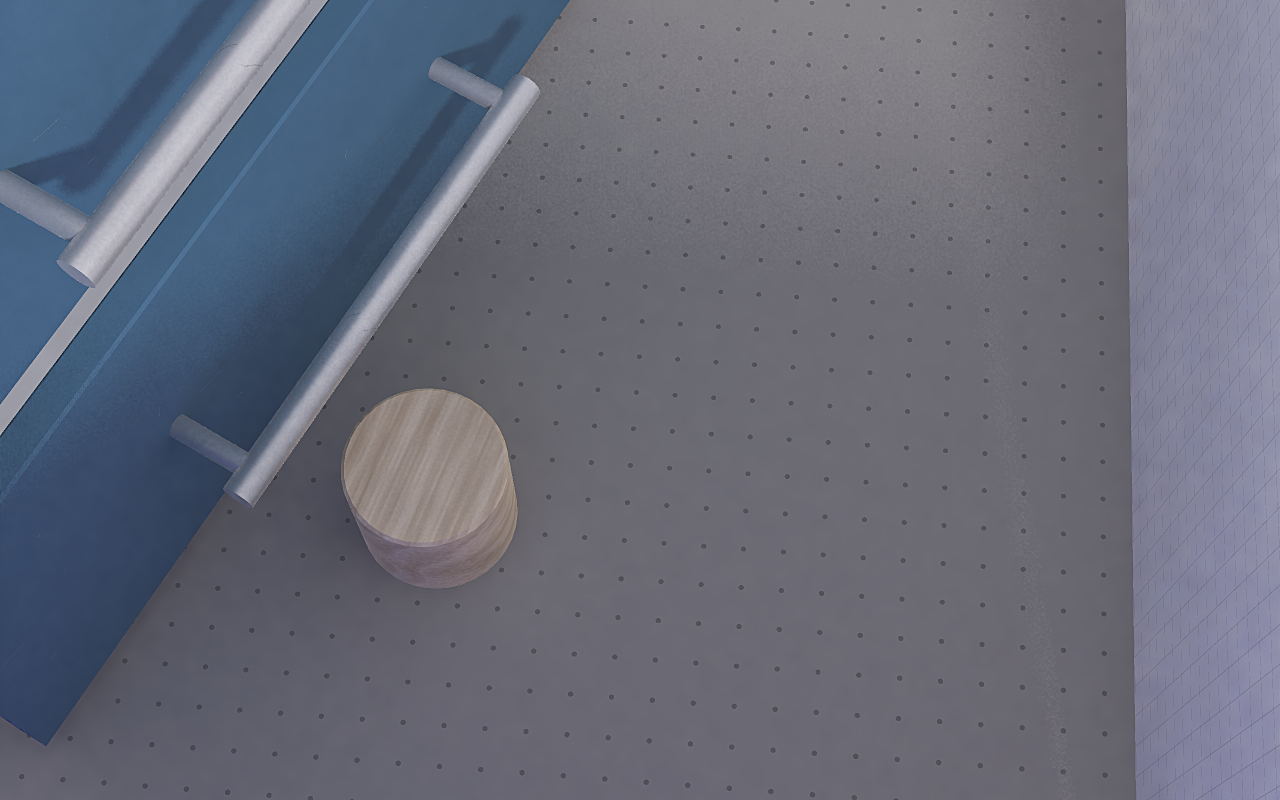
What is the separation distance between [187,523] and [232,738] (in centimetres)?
7.4

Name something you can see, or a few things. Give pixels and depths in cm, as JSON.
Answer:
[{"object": "cylinder", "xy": [430, 487], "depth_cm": 64.8}]

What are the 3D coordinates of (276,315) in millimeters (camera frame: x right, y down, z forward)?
(-119, -28, 653)

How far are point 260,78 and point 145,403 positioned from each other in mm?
196

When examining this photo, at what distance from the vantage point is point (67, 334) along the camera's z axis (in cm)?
71.1

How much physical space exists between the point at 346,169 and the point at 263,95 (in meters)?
0.06

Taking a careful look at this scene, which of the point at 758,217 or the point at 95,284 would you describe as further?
the point at 758,217

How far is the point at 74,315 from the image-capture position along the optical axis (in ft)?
2.34

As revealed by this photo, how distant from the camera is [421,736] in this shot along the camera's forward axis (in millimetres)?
671

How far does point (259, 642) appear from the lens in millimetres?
683

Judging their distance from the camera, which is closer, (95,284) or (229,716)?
(95,284)

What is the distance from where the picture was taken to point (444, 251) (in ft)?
2.41

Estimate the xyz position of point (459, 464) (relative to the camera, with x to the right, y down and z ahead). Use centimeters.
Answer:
(-5.9, 2.1, 65.1)

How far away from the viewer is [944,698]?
676 millimetres

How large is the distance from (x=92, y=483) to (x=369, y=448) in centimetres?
9.8

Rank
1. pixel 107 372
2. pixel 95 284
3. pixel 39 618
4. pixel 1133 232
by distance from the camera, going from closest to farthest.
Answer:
pixel 95 284
pixel 107 372
pixel 39 618
pixel 1133 232

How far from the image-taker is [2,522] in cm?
54.8

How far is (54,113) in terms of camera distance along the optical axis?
49.0 centimetres
